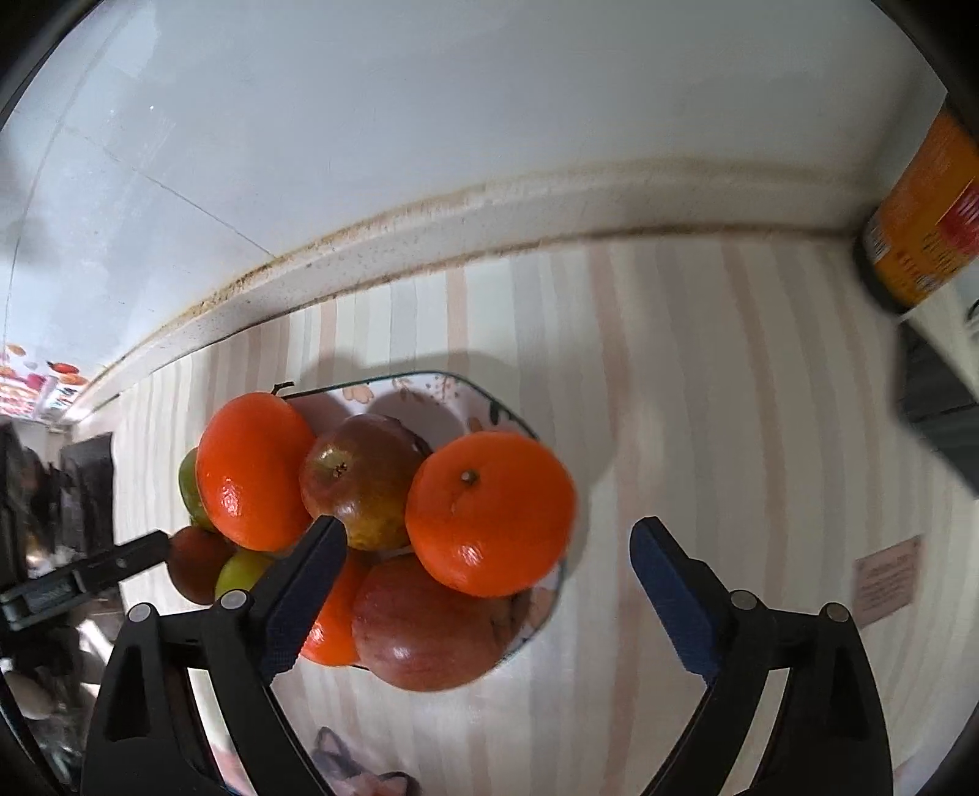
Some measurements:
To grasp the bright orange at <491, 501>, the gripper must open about 6 cm.
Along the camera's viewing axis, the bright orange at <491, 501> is 12 cm out.
